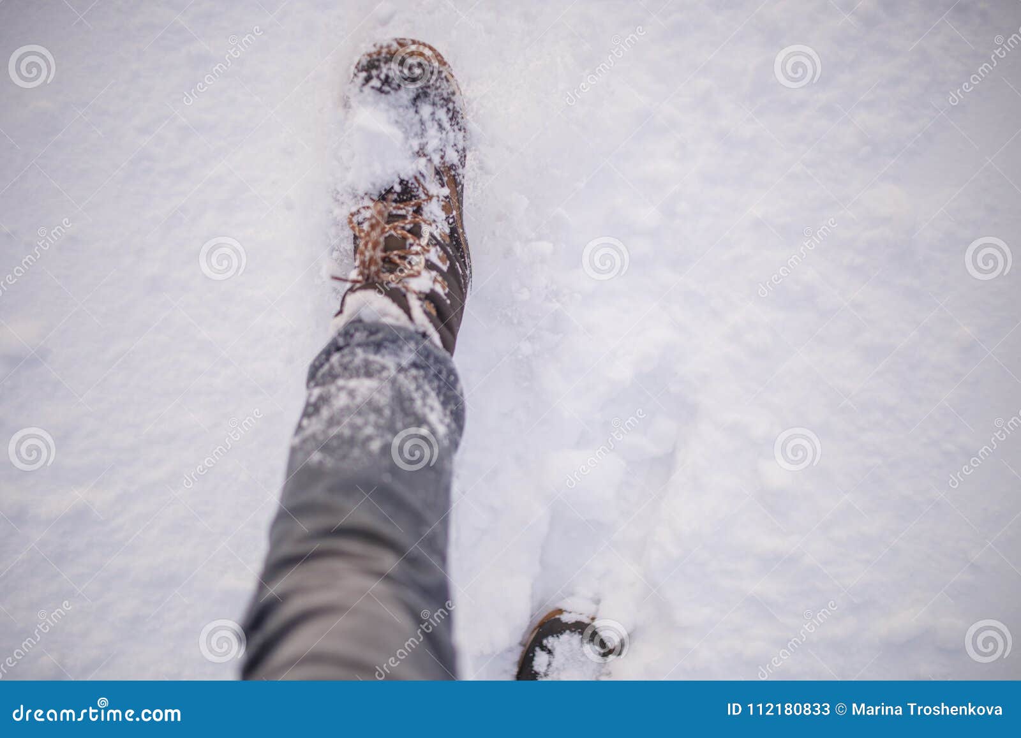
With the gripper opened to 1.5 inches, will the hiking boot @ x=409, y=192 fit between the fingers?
no
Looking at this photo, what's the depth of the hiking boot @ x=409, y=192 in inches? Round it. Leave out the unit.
22
